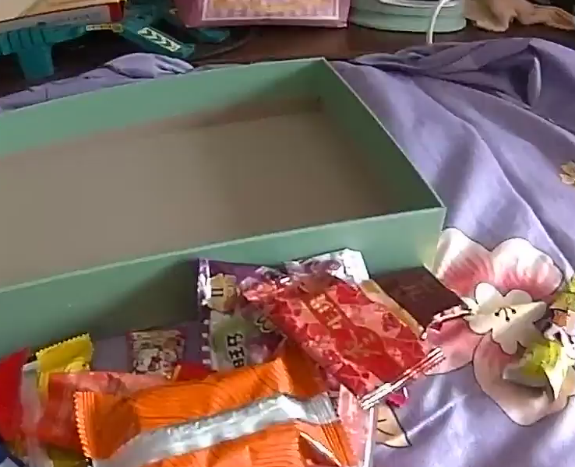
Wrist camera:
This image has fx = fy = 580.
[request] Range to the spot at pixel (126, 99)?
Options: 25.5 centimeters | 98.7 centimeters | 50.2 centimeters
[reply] 50.2 centimeters
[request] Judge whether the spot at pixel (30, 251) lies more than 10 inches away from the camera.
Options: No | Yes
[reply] Yes
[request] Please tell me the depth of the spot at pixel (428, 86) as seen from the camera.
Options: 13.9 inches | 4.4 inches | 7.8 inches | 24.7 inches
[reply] 24.7 inches
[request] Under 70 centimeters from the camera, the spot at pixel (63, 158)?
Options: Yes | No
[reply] Yes
